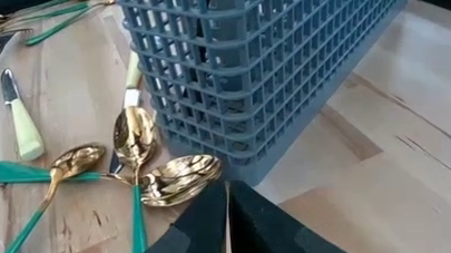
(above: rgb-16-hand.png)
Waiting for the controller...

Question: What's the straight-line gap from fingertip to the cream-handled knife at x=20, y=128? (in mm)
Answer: 274 mm

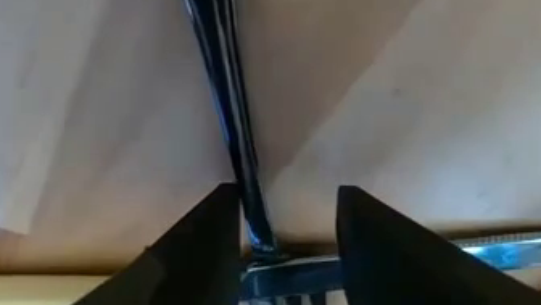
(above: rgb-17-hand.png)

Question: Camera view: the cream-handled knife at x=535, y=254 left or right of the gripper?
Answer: right

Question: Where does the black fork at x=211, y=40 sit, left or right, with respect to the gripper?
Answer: left

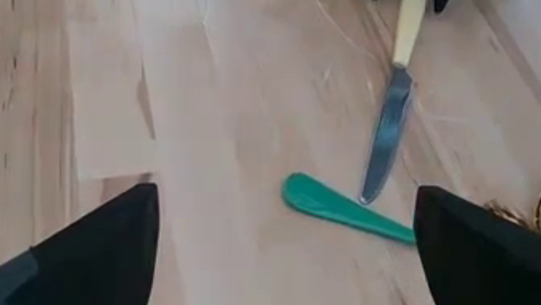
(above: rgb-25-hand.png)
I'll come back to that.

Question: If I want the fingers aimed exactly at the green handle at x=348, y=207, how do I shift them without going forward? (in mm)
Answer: 48 mm to the right; 93 mm down

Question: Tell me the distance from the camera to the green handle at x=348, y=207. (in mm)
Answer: 290 mm

